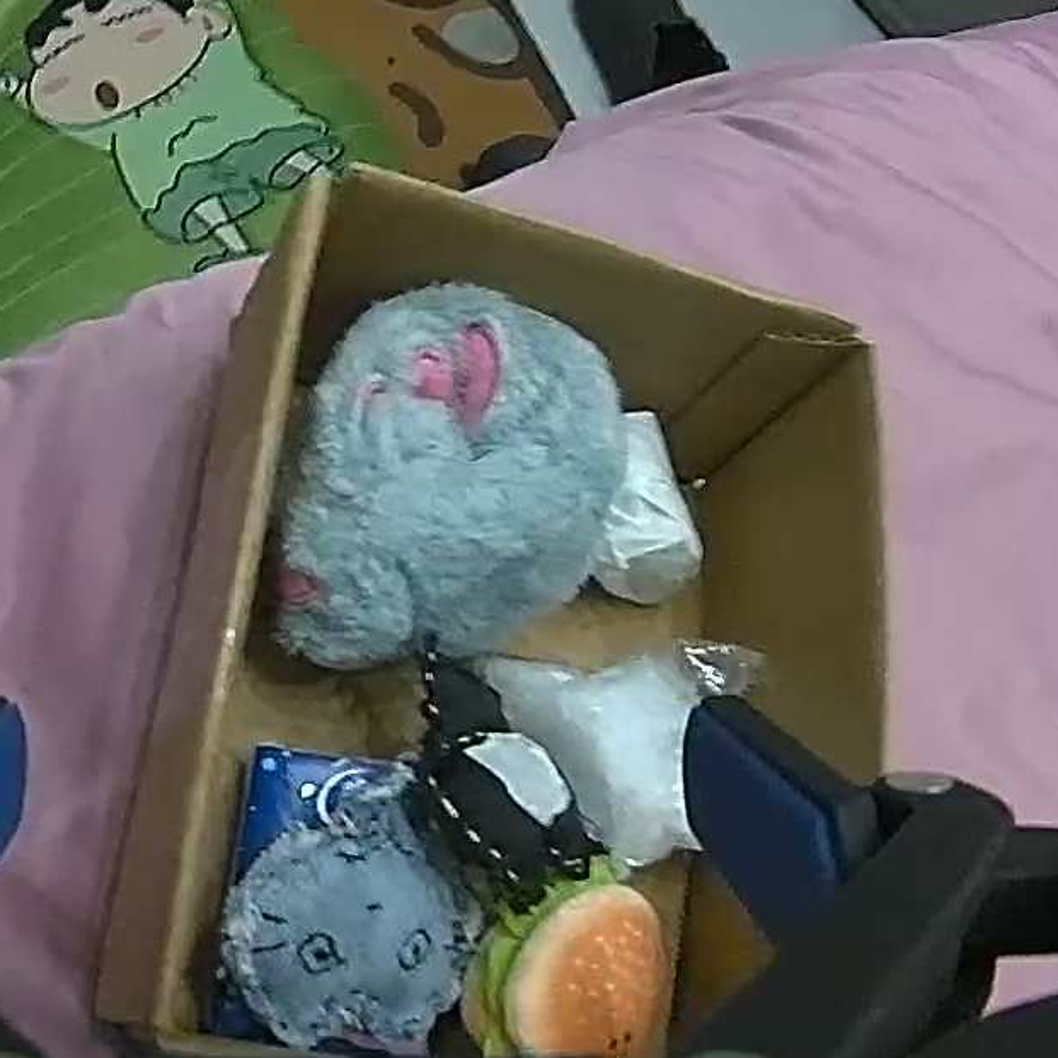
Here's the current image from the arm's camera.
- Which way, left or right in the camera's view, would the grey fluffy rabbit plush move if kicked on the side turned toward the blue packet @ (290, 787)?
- Right
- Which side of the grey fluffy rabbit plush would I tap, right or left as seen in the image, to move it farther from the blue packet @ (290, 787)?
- Left
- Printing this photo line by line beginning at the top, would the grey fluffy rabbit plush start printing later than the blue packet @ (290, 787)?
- No
